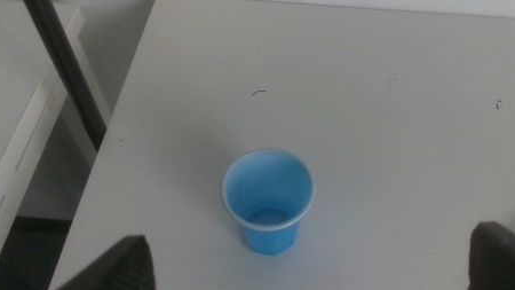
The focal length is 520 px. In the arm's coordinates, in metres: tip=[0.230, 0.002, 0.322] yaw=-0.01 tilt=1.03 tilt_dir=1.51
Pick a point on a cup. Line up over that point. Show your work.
Cup: at (267, 202)
Going straight down, the gripper lands: below the picture
Offset right in the picture ~ -0.011 m
Offset up in the picture ~ 0.191 m
Picture right, in the arm's axes = (cos(yaw), sin(yaw)) = (cos(-0.01), sin(-0.01)) = (1.000, -0.010)
Picture up, in the arm's axes = (-sin(yaw), cos(yaw)) = (0.010, 1.000)
Move = offset right * picture right + offset up * picture up = -0.011 * (1.000, -0.010) + 0.191 * (0.010, 1.000) = (-0.009, 0.191) m
Goal = tip + move = (0.230, 0.002) + (-0.009, 0.191) = (0.221, 0.193) m
Distance to move = sqrt((-0.009)**2 + 0.191**2) = 0.191 m
Already lined up (within 0.02 m)? 0.191 >= 0.02, so no
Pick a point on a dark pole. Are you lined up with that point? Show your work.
Dark pole: at (54, 41)
Going straight down, the gripper lands: below the picture
Offset right in the picture ~ -0.188 m
Offset up in the picture ~ 0.274 m
Picture right, in the arm's axes = (cos(yaw), sin(yaw)) = (cos(-0.01), sin(-0.01)) = (1.000, -0.010)
Picture up, in the arm's axes = (-sin(yaw), cos(yaw)) = (0.010, 1.000)
Move = offset right * picture right + offset up * picture up = -0.188 * (1.000, -0.010) + 0.274 * (0.010, 1.000) = (-0.185, 0.276) m
Goal = tip + move = (0.230, 0.002) + (-0.185, 0.276) = (0.045, 0.278) m
Distance to move = sqrt((-0.185)**2 + 0.276**2) = 0.332 m
Lined up (within 0.02 m)? 0.332 >= 0.02, so no
